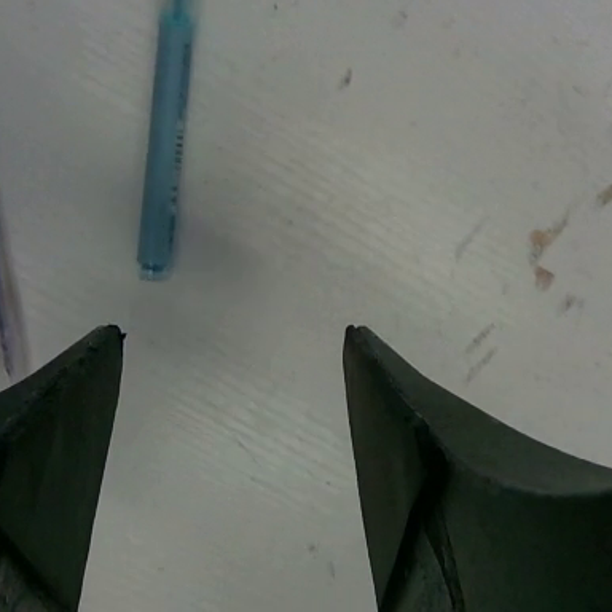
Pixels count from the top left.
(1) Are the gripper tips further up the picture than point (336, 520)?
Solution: yes
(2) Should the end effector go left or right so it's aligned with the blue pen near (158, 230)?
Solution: left
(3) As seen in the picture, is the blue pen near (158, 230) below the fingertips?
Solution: no
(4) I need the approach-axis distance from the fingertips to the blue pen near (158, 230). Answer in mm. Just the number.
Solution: 57
